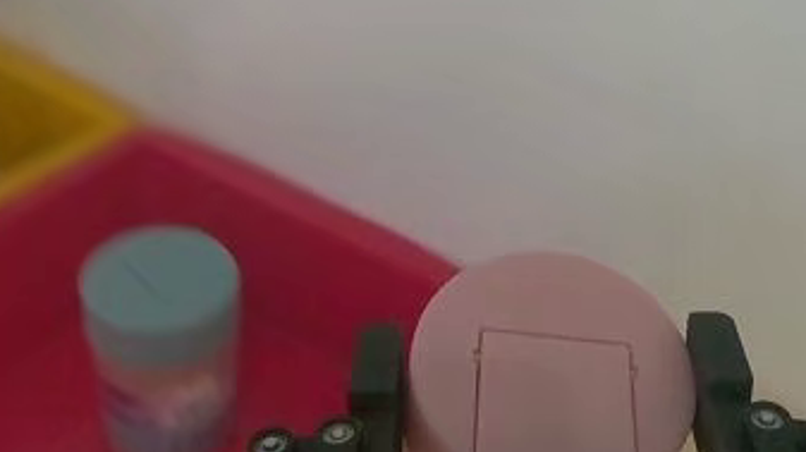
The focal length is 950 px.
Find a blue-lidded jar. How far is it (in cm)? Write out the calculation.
Position in the image: (156, 285)
Edge pixels: (94, 351), (235, 351)
Apparent span = 235 - 94 = 141 px
Real span ≈ 4.3 cm
Depth = focal length · real span / apparent span = 950 · 4.3 / 141 = 29.0 cm
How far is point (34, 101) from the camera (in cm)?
40.5
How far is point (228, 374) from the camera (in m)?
0.320
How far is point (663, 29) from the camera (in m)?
0.282
